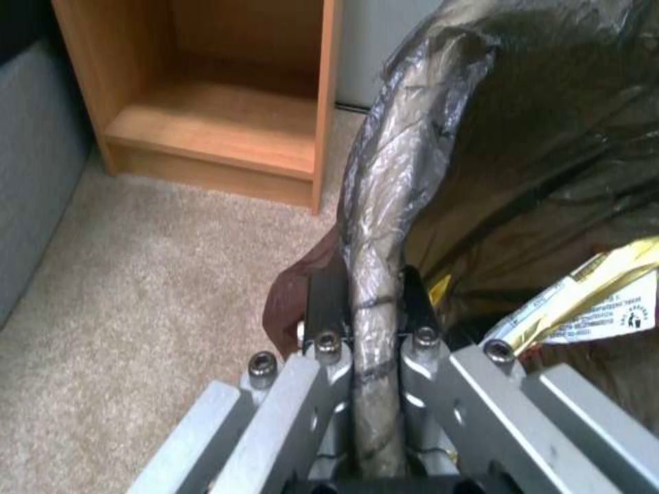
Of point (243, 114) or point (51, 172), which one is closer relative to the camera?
point (51, 172)

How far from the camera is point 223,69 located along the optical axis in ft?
2.402

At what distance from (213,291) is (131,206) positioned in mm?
205

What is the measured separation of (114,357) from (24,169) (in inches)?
8.83

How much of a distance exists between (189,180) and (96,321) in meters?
0.243

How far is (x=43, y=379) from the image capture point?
393mm

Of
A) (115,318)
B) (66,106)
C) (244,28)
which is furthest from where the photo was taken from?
(244,28)

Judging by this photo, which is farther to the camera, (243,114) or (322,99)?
(243,114)

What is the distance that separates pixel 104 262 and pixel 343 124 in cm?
53.0

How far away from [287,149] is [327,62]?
175 millimetres

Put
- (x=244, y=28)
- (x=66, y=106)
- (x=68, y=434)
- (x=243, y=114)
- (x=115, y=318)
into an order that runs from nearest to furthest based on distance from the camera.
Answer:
(x=68, y=434), (x=115, y=318), (x=66, y=106), (x=243, y=114), (x=244, y=28)

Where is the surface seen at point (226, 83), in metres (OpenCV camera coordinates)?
(-0.216, -0.264, 0.704)

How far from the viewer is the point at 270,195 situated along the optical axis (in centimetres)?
61.3

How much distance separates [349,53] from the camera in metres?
0.771

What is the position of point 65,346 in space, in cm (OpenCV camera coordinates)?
(-33.0, 8.9, 41.8)

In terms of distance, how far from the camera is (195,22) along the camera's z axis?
2.373ft

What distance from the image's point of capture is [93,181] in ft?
1.905

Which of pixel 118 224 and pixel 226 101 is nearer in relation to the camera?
pixel 118 224

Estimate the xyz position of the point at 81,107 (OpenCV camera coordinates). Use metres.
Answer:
(-0.417, -0.182, 0.561)

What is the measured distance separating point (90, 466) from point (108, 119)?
0.418m

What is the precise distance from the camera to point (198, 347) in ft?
1.448

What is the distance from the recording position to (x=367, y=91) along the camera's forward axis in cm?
82.0

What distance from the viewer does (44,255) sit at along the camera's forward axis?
0.483 m
